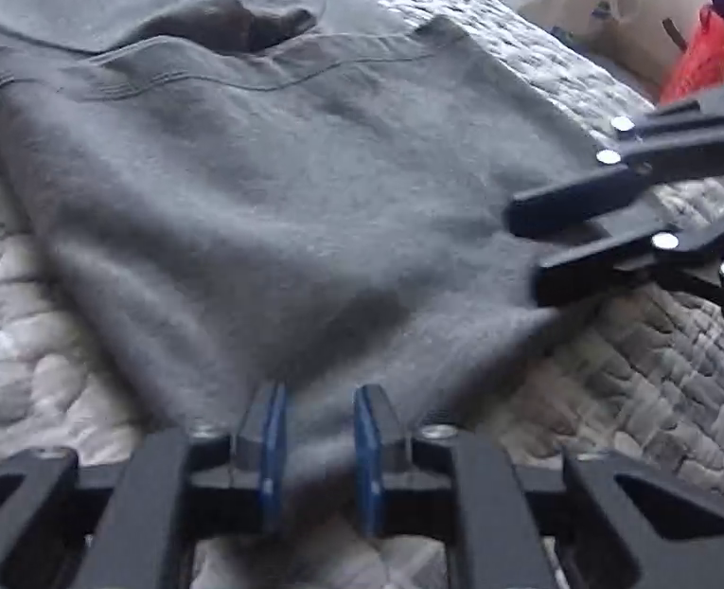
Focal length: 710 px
1. Out of point (x=270, y=585) and point (x=607, y=305), which one is the farther away?
Point (x=607, y=305), I'd say.
2. Distance of point (x=218, y=312) from the lens?
Point (x=218, y=312) sits about 179 mm away.
3. Tell me the distance from the camera to point (x=602, y=96).
It's 465 mm away.
4. I wonder if point (x=268, y=116) is further away from the camera than point (x=416, y=357). Answer yes or no.
Yes
5. How far does point (x=44, y=383) lie from the point of view of this shot?
Around 157 mm.
